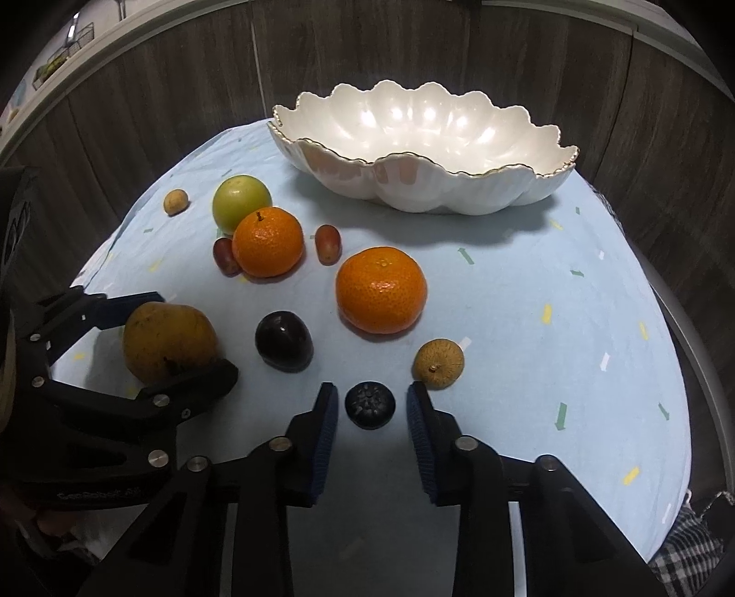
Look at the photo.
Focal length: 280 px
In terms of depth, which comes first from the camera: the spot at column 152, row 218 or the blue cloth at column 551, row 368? The blue cloth at column 551, row 368
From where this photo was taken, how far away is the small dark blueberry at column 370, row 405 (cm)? About 11.3 cm
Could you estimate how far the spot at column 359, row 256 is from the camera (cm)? About 13.4 cm
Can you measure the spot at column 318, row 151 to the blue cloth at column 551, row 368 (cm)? About 17.7 cm
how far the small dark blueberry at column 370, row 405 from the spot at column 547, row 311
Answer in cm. About 12.1 cm
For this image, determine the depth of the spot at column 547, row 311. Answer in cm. About 15.0 cm
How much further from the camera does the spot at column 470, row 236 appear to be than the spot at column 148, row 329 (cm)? About 8.5 cm
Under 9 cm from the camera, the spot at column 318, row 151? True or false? False
